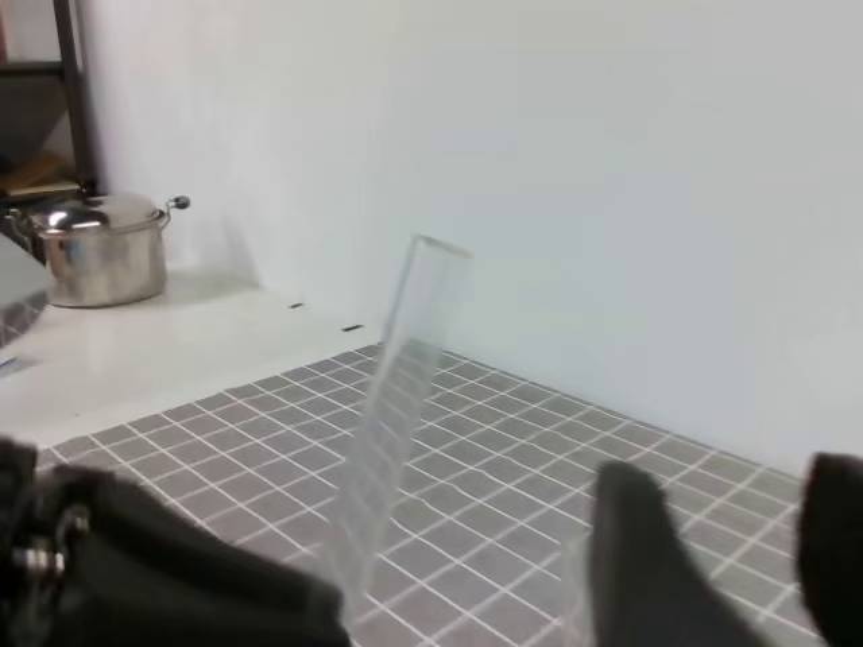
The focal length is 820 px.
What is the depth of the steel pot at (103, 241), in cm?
132.9
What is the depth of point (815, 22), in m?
0.67
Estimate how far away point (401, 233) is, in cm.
110.0
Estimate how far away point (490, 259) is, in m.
0.99
